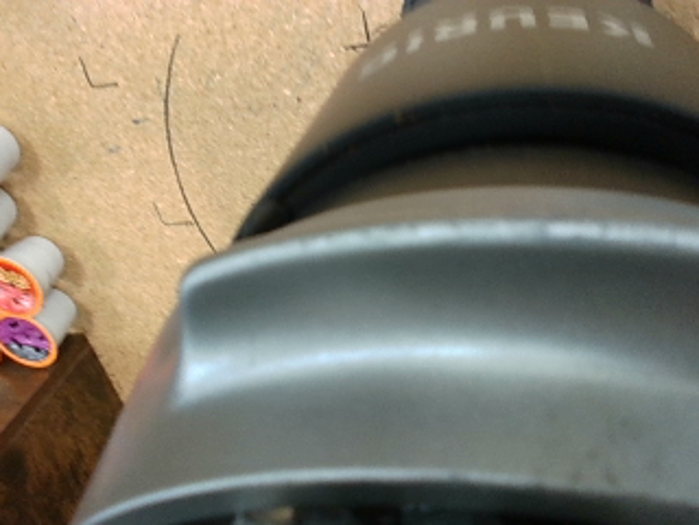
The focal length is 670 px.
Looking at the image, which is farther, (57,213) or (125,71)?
(57,213)

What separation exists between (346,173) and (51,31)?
371mm

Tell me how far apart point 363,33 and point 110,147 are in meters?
0.188

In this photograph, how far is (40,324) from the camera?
486mm

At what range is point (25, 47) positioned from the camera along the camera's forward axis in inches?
16.30

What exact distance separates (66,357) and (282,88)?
0.288 meters

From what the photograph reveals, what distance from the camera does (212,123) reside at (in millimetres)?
416

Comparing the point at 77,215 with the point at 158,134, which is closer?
the point at 158,134

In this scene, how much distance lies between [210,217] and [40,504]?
243 millimetres

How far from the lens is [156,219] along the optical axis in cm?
46.7

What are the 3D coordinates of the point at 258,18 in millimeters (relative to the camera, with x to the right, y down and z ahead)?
(-57, -136, 375)

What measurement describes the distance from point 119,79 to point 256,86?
8.9 cm

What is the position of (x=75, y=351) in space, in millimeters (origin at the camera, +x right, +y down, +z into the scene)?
(-226, 71, 535)

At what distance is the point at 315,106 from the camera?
0.396 m

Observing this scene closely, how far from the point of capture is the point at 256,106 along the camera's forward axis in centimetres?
40.4

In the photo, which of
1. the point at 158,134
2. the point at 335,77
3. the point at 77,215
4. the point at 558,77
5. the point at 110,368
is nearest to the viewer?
the point at 558,77

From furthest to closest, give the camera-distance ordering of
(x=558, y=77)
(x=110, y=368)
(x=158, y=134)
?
(x=110, y=368)
(x=158, y=134)
(x=558, y=77)

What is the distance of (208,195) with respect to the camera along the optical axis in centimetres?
44.7

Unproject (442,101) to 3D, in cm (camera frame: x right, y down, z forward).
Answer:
(1.2, -2.3, 9.8)

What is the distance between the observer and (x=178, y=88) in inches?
16.08

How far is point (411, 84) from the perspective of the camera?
0.355 ft

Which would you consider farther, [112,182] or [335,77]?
[112,182]

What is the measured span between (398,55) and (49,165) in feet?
1.308
